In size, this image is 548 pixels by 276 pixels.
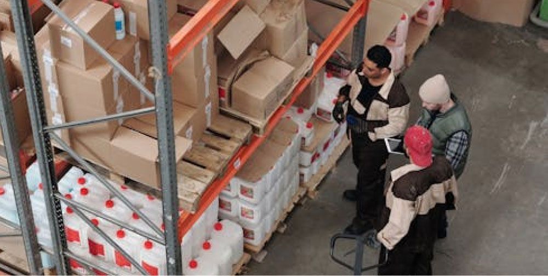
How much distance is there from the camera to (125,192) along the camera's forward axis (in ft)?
24.7

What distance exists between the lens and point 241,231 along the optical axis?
7.91 meters

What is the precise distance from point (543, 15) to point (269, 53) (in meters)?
5.22

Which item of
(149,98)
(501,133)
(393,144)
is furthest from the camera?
(501,133)

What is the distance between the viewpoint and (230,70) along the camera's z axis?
7.07 metres

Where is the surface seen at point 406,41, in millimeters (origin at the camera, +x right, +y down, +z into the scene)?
(1496, -1079, 10414)

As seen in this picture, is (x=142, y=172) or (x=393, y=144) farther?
(x=393, y=144)

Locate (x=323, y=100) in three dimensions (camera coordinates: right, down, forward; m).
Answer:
(0.47, -0.36, 8.82)

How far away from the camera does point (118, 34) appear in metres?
6.26

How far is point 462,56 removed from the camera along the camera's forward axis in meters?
10.8

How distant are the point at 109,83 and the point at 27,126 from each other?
46.9 inches

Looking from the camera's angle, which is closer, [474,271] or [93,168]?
[93,168]

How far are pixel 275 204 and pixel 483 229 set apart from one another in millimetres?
1987

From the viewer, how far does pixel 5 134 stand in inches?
262

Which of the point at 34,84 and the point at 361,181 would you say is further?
the point at 361,181

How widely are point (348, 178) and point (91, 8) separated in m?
3.83

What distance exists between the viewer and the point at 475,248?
845cm

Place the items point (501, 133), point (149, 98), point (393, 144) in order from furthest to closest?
point (501, 133) → point (393, 144) → point (149, 98)

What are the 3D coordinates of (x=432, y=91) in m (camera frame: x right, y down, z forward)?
(1.26, -0.37, 7.38)

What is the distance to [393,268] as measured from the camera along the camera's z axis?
782cm

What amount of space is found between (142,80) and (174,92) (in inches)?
10.4

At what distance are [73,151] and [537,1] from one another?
719 centimetres

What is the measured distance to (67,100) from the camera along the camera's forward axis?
6410 mm
